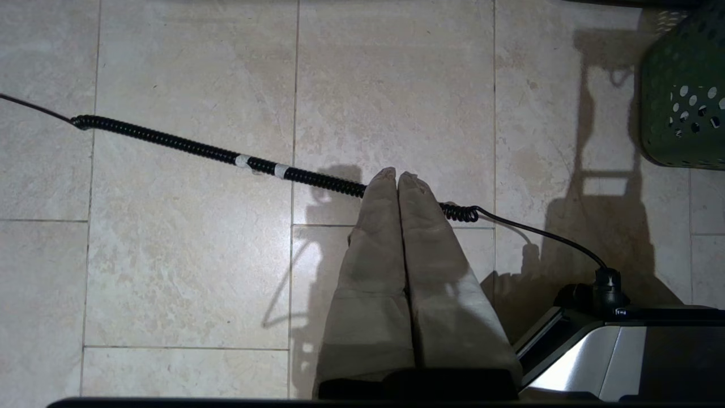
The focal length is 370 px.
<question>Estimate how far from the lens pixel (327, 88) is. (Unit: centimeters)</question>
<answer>Close to 61.7 cm.</answer>
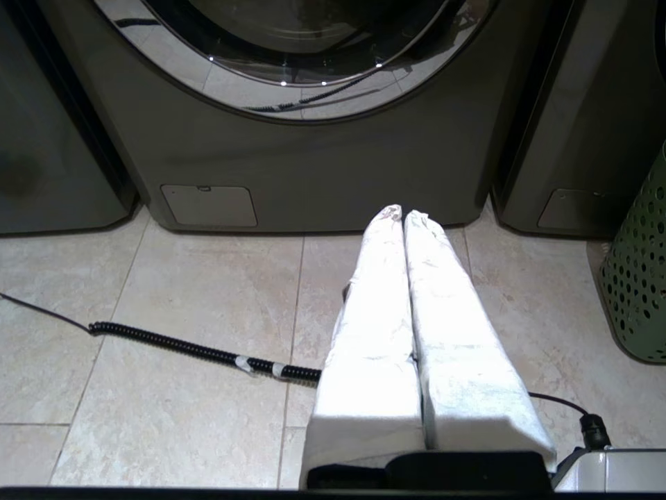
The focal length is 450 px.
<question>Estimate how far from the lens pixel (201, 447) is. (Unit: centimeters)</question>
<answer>Close to 70.2 cm.</answer>
